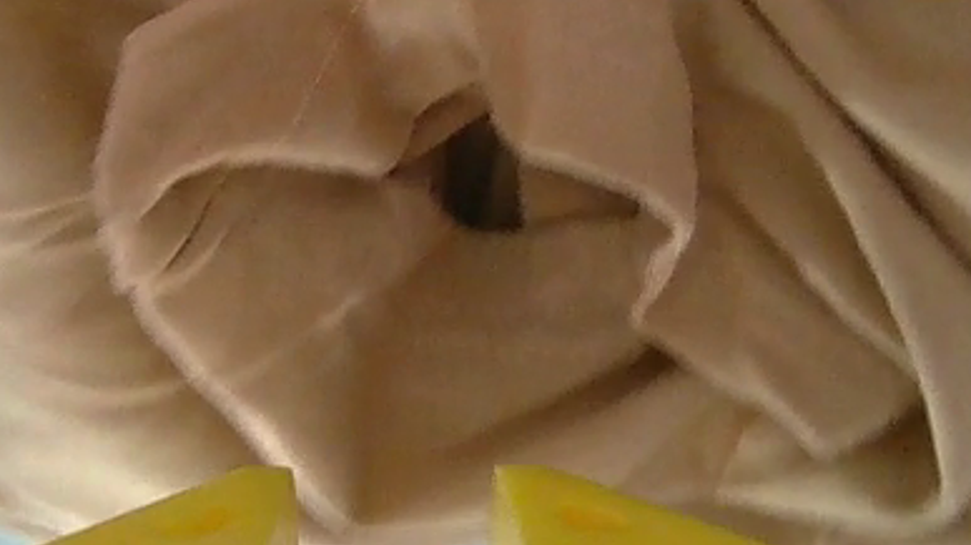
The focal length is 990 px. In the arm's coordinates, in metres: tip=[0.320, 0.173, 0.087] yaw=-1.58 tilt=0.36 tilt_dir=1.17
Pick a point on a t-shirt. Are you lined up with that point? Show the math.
T-shirt: pixel (412, 194)
Going straight down, the gripper lands at: (488, 327)
Error right in the image ≈ -0.011 m
Error up in the image ≈ 0.015 m
Image right, in the arm's axes = (cos(yaw), sin(yaw)) = (cos(-1.58), sin(-1.58)) = (-0.009, -1.000)
Image up, in the arm's axes = (-sin(yaw), cos(yaw)) = (1.000, -0.009)
Move = error right × image right + error up × image up = -0.011 × (-0.009, -1.000) + 0.015 × (1.000, -0.009) = (0.015, 0.011) m
Goal = tip + move = (0.320, 0.173) + (0.015, 0.011) = (0.335, 0.184) m
Distance to move = √(0.015² + 0.011²) = 0.019 m
Lined up (within 0.02 m)? 0.019 < 0.02, so yes
